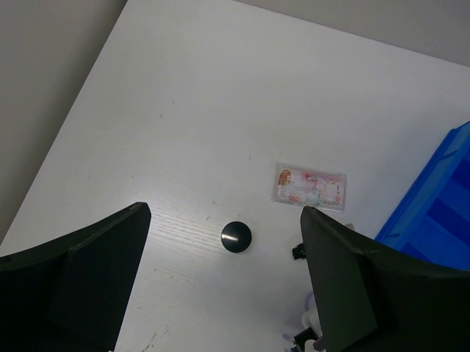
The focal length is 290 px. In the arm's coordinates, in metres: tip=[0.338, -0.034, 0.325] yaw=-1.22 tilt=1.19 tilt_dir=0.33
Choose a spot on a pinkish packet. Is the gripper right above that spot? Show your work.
Pinkish packet: at (320, 190)
Where the gripper would land: (218, 249)
Offset right in the image ~ 0.163 m
Offset up in the image ~ 0.096 m
Image right, in the arm's axes = (cos(yaw), sin(yaw)) = (cos(-1.22), sin(-1.22)) = (0.344, -0.939)
Image up, in the arm's axes = (-sin(yaw), cos(yaw)) = (0.939, 0.344)
Move = offset right * image right + offset up * image up = 0.163 * (0.344, -0.939) + 0.096 * (0.939, 0.344) = (0.146, -0.120) m
New position = tip + move = (0.338, -0.034) + (0.146, -0.120) = (0.484, -0.154) m
Distance to move = sqrt(0.146**2 + (-0.120)**2) = 0.189 m
Lined up (within 0.02 m)? 0.189 >= 0.02, so no
